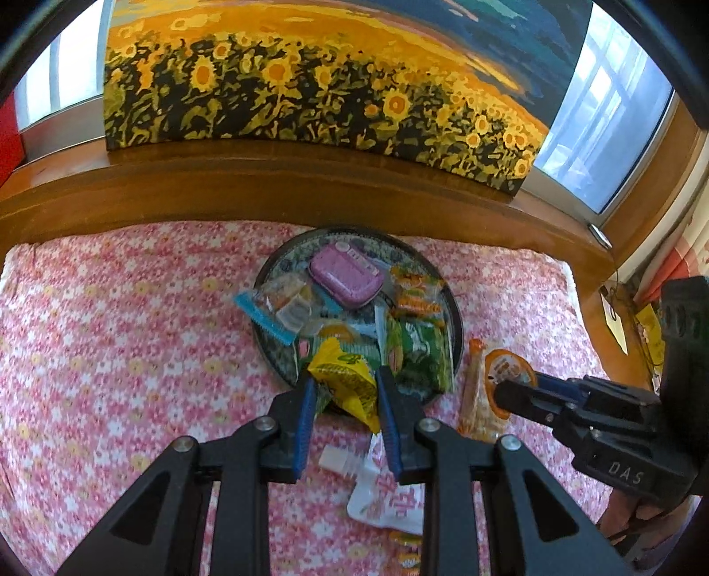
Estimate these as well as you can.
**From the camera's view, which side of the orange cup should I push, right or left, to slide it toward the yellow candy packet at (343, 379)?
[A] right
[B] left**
[A]

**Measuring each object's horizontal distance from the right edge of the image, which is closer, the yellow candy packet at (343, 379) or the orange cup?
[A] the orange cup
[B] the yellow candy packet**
[A]

